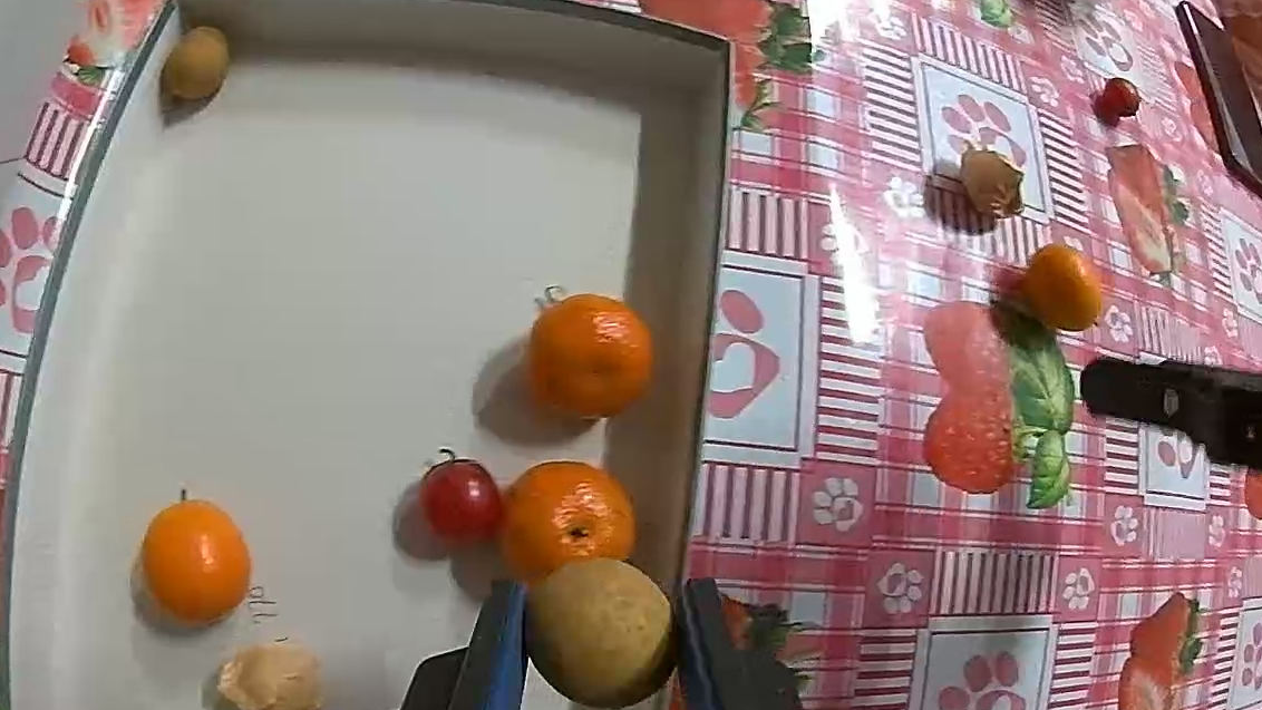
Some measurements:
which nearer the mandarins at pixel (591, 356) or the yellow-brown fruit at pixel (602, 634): The yellow-brown fruit.
